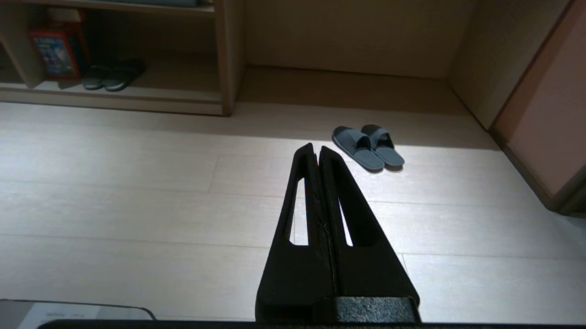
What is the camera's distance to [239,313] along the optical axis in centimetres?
69.6

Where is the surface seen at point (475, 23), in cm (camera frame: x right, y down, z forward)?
(90.8, -70.9, 145.7)

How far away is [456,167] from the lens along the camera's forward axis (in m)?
1.15

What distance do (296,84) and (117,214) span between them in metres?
1.03

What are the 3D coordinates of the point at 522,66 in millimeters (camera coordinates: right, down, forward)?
(905, -391, 1151)

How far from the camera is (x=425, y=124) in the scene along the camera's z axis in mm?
1357

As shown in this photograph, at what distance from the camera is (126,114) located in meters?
1.26

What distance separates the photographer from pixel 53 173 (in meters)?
0.98

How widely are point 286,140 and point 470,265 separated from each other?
75.4 cm

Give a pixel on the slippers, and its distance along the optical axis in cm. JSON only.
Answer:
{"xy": [368, 147], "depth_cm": 116.8}

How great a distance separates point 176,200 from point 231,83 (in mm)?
559

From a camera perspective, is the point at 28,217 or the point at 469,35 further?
the point at 469,35

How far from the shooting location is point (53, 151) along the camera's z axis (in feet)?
3.47

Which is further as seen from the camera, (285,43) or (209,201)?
(285,43)

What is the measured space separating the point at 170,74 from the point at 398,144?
3.558 ft

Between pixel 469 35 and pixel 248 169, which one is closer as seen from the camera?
pixel 248 169

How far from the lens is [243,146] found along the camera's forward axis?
115.1 cm

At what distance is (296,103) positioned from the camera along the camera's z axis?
55.77 inches
